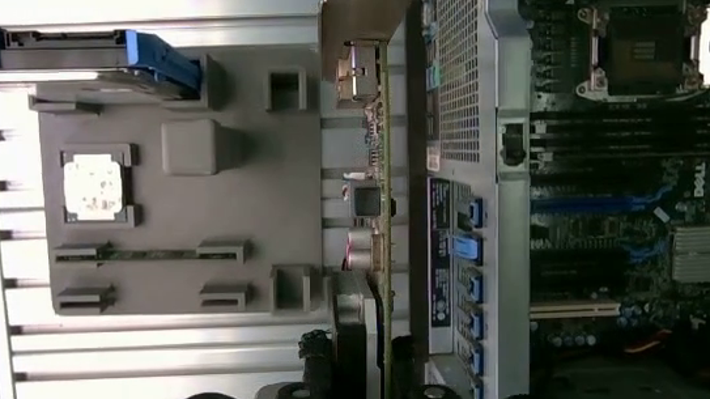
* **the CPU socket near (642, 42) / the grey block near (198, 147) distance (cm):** 34
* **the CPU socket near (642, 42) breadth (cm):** 8
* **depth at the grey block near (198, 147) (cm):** 26
